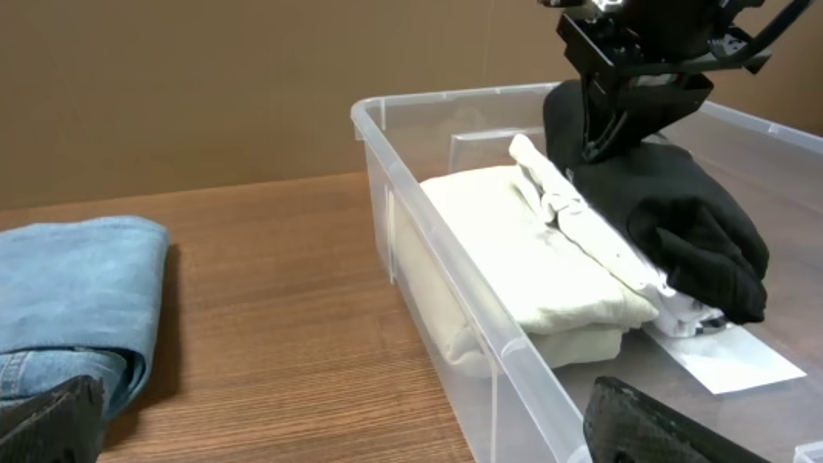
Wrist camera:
Prompt: If the white garment at pixel <557, 205> were nudged away from the picture's centre line, which way would it travel, right or left?
Response: right

Prompt: Which way, left or right, should the robot turn its wrist to bring the white garment at pixel <557, 205> to the middle of the picture?
Response: right

